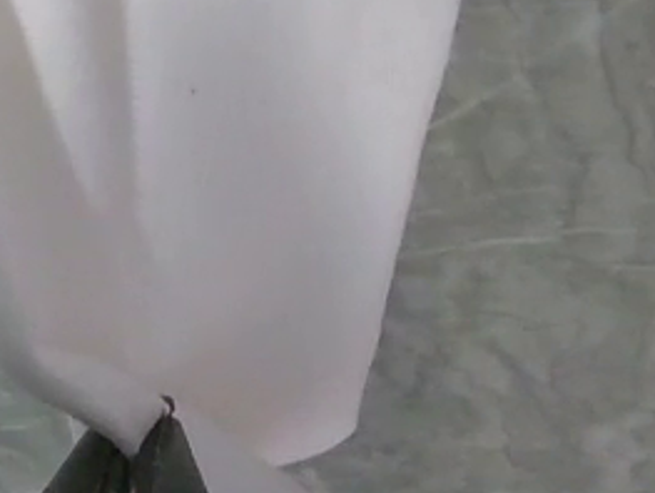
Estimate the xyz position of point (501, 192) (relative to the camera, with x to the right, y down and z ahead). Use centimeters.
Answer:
(3.1, -0.9, 18.6)

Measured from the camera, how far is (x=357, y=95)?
161mm

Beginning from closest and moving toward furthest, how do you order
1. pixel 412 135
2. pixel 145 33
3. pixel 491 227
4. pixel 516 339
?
1. pixel 145 33
2. pixel 412 135
3. pixel 491 227
4. pixel 516 339

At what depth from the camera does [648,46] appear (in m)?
0.172

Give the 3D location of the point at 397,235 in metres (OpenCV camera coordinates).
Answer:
(0.012, -0.002, 0.185)

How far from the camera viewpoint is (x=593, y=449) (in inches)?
9.68

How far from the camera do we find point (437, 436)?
230 millimetres

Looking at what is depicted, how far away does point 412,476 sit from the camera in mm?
239

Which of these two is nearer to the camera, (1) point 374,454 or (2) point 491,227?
(2) point 491,227

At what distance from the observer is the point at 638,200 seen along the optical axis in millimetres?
194

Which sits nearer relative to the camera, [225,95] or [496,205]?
[225,95]

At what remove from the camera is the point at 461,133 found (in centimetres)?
17.5

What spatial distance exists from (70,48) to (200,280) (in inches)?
1.92

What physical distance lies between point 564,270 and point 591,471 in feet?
0.239

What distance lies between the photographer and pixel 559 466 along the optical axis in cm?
24.8

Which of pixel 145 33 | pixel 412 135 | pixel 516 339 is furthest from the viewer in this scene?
pixel 516 339

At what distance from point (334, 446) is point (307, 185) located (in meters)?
0.081

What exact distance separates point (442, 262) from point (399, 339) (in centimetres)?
2.1

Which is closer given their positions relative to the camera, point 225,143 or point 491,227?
point 225,143

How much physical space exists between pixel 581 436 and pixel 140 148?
0.453ft

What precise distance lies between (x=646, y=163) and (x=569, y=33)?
34 mm

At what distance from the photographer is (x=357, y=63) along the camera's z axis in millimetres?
158

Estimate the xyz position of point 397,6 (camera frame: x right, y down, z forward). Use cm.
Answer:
(1.0, -3.6, 15.3)
